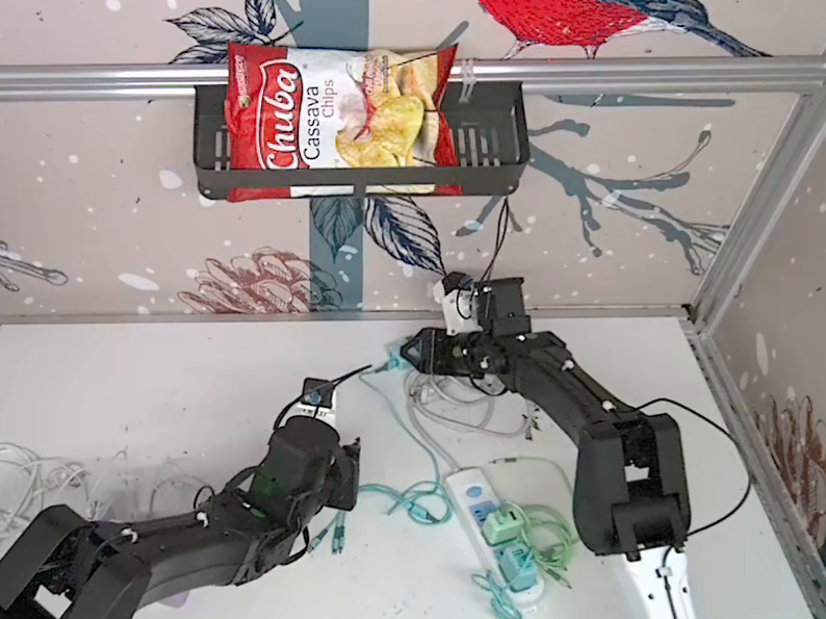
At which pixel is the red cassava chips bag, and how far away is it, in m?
(287, 106), 0.907 m
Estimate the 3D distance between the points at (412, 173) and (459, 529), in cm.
45.8
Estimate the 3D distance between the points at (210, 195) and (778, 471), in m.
0.898
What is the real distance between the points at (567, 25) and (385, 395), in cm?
53.7
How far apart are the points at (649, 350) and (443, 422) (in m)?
0.387
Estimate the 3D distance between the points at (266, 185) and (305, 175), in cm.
5.1
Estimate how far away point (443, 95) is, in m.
0.931
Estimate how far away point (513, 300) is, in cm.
97.4
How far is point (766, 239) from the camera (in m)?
1.140
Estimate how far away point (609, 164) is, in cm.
110.1
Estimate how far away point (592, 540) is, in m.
0.741
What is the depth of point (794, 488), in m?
1.063
